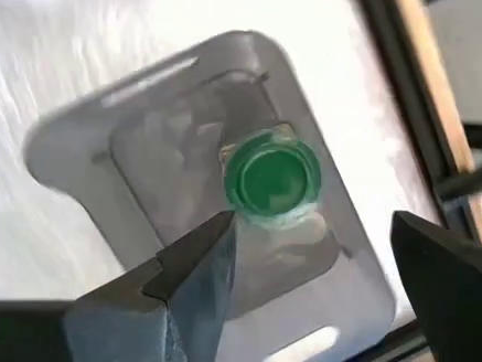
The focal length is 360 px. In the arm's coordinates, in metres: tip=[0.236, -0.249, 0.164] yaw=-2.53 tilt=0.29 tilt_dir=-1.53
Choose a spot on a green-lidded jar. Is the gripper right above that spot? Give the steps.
Green-lidded jar: pixel (270, 178)
Spot straight below the gripper: (292, 196)
Offset right in the image ≈ -0.009 m
Offset up in the image ≈ 0.008 m
Image right, in the arm's axes = (cos(yaw), sin(yaw)) = (cos(-2.53), sin(-2.53)) = (-0.819, -0.574)
Image up, in the arm's axes = (-sin(yaw), cos(yaw)) = (0.574, -0.819)
Move = offset right · image right + offset up · image up = -0.009 · (-0.819, -0.574) + 0.008 · (0.574, -0.819) = (0.012, -0.001) m
Target = tip + move = (0.236, -0.249) + (0.012, -0.001) = (0.248, -0.250) m
Length of the move = √(0.012² + (-0.001)²) = 0.012 m
Lined up (within 0.02 m)? 0.012 < 0.02, so yes
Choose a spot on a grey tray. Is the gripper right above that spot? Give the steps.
Grey tray: pixel (136, 130)
Spot straight below the gripper: (292, 196)
Offset right in the image ≈ -0.091 m
Offset up in the image ≈ 0.026 m
Image right, in the arm's axes = (cos(yaw), sin(yaw)) = (cos(-2.53), sin(-2.53)) = (-0.819, -0.574)
Image up, in the arm's axes = (-sin(yaw), cos(yaw)) = (0.574, -0.819)
Move = offset right · image right + offset up · image up = -0.091 · (-0.819, -0.574) + 0.026 · (0.574, -0.819) = (0.089, 0.031) m
Target = tip + move = (0.236, -0.249) + (0.089, 0.031) = (0.325, -0.218) m
Length of the move = √(0.089² + 0.031²) = 0.094 m
Lined up (within 0.02 m)? 0.094 ≥ 0.02, so no
